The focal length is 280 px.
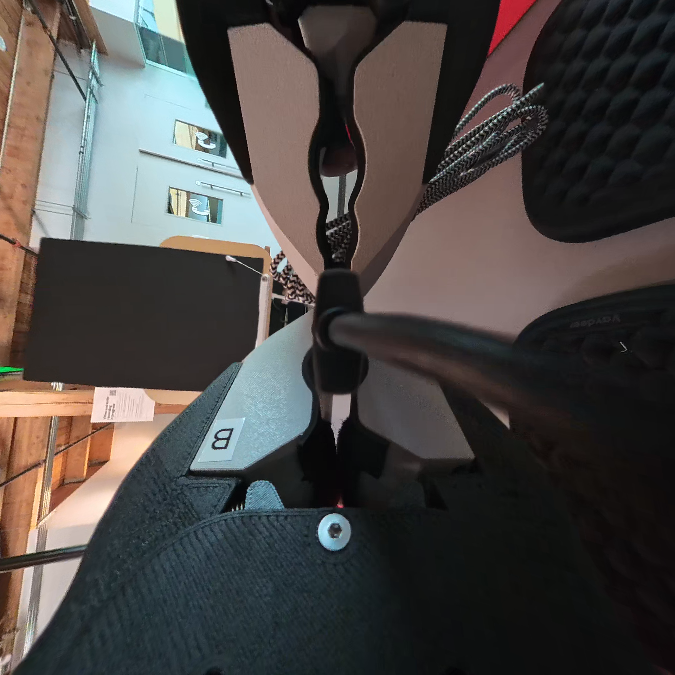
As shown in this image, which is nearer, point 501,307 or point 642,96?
point 642,96

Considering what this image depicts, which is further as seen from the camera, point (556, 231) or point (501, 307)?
point (501, 307)

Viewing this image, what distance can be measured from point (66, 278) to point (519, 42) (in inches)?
30.73

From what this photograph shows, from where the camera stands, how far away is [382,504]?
6.1 cm

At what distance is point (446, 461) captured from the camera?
0.065 m

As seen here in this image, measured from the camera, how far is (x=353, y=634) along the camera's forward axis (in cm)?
3.9

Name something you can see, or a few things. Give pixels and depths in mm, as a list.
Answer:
- black panel (146, 314): 568 mm

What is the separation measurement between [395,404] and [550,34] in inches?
12.07

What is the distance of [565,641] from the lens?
1.50 inches

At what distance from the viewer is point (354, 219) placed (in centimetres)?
10.6

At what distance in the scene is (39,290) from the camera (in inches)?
22.10

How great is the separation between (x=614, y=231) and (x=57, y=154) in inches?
229.09

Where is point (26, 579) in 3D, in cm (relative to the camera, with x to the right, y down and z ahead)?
(-375.6, 292.4, 342.1)

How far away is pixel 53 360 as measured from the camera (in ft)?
1.822

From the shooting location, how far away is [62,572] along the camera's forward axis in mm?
3667

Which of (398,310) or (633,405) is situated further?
(398,310)

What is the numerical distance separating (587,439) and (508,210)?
0.188m

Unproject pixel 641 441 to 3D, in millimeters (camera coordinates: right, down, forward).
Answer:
(154, 53, 143)
